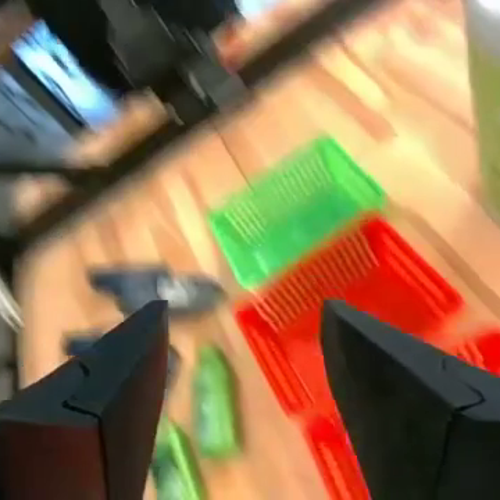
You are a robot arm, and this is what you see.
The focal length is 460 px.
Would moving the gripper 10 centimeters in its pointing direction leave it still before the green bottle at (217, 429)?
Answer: Yes
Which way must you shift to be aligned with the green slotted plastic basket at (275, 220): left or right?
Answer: right
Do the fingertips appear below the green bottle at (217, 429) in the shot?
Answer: No
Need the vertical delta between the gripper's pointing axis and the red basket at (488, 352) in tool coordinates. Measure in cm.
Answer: 11.8 down
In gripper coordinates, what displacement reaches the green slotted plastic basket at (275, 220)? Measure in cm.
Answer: 6.2 right, 9.2 down and 38.8 forward
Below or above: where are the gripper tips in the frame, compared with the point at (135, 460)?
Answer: Above
